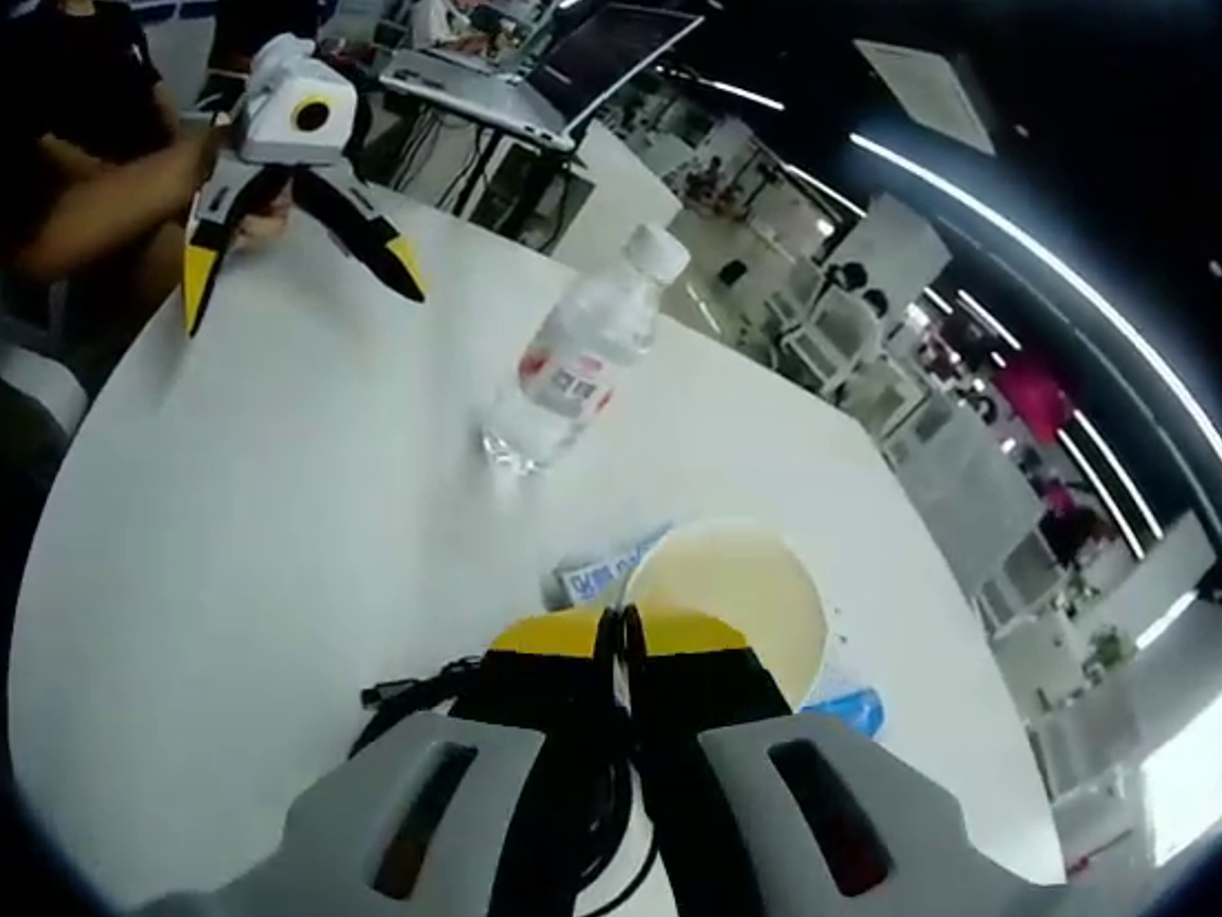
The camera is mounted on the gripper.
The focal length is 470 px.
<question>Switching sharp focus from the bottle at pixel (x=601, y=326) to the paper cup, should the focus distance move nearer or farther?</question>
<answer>Nearer.</answer>
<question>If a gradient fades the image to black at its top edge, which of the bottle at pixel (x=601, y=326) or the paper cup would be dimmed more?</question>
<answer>The bottle.</answer>
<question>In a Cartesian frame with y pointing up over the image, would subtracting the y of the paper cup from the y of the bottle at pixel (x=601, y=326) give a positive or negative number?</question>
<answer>Positive.</answer>
